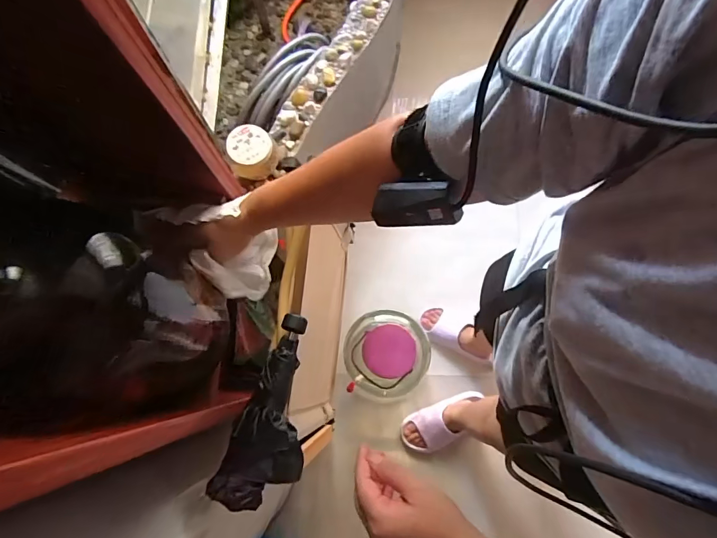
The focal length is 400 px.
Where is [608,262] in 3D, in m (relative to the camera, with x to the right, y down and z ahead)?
(0.130, -0.003, 0.208)

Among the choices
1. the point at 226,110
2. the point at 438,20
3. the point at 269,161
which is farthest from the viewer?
the point at 438,20

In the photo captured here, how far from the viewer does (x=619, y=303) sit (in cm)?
20.0

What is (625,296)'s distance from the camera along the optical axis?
19.6cm

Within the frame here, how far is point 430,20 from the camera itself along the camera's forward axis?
5.118 ft

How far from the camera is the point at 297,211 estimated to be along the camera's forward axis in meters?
0.415

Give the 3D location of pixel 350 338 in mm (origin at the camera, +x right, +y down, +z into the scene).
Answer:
(-20, 183, 1053)

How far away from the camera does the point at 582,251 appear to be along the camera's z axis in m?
0.230

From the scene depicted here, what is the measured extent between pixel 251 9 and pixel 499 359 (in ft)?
5.156

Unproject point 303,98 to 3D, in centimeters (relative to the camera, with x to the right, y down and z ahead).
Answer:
(-14.4, -44.4, 104.3)

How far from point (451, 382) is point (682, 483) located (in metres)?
1.082

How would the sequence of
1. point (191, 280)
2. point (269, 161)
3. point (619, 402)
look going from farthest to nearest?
point (269, 161) > point (191, 280) > point (619, 402)

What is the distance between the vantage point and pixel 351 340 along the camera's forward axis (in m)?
1.050

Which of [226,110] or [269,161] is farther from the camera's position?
[226,110]

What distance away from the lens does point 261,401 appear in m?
0.554

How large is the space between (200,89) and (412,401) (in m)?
1.019

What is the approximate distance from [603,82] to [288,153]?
89.6 cm

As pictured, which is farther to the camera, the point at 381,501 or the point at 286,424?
the point at 286,424

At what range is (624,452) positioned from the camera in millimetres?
217

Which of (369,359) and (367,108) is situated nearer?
(369,359)

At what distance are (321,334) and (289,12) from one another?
1.172 metres

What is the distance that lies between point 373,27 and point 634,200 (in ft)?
3.600

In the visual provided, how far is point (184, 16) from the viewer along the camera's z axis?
1011mm
